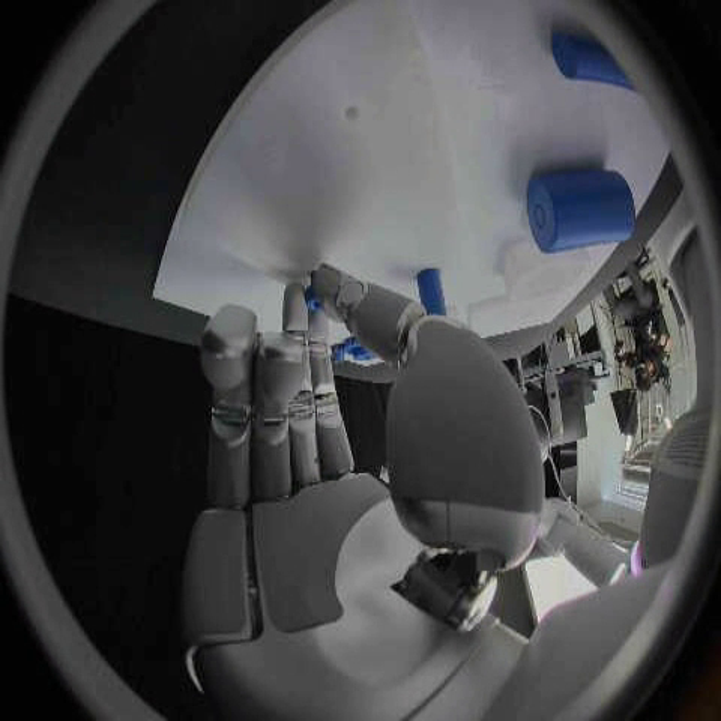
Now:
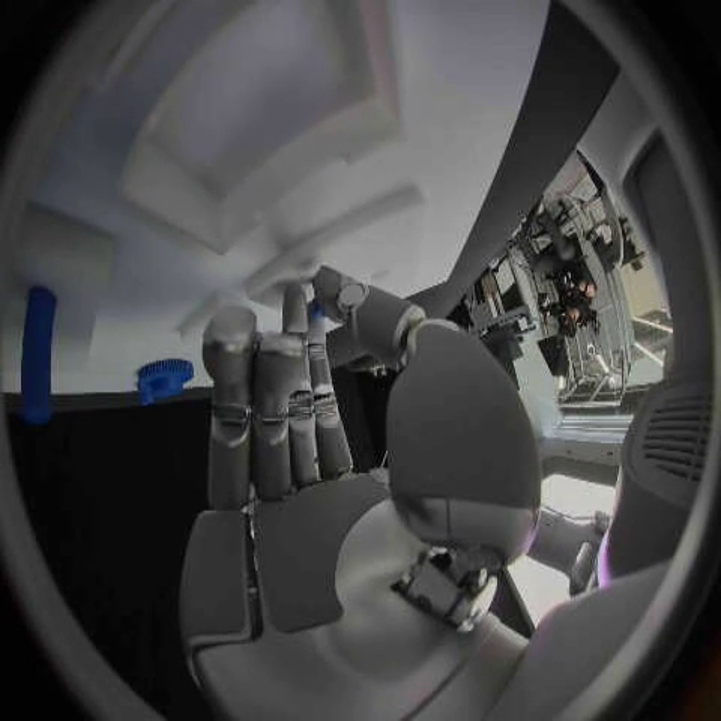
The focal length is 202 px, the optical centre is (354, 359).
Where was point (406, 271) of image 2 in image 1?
[533, 315]
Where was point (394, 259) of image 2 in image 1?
[533, 309]
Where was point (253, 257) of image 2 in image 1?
[487, 297]
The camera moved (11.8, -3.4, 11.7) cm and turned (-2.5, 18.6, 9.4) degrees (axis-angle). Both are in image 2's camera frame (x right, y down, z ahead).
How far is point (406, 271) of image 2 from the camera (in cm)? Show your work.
Same point in image 1: (533, 315)
Lens distortion: too large to triangulate
Depth by eye: about 17.6 cm
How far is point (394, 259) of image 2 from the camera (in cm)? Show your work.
Same point in image 1: (533, 309)
Lens distortion: too large to triangulate
Depth by eye: about 14.6 cm
